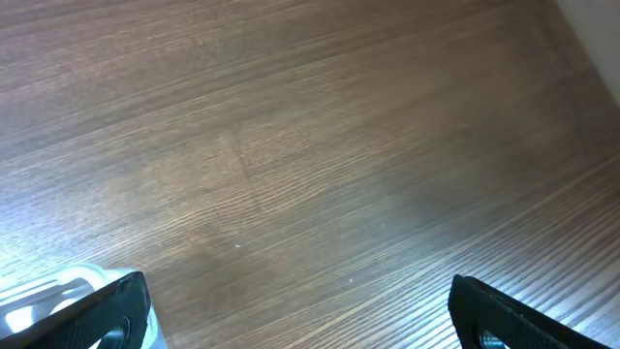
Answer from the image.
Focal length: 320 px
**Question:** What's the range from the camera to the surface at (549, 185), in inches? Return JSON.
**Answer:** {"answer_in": 15.1}

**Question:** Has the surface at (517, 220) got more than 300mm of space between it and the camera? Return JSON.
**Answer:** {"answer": true}

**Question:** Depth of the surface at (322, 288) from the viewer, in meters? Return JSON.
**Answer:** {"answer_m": 0.318}

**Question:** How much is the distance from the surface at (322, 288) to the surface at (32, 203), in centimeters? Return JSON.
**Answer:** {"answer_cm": 28.7}

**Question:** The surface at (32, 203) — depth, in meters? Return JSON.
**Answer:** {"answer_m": 0.291}

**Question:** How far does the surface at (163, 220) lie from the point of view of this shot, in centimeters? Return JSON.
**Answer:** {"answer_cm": 30.6}

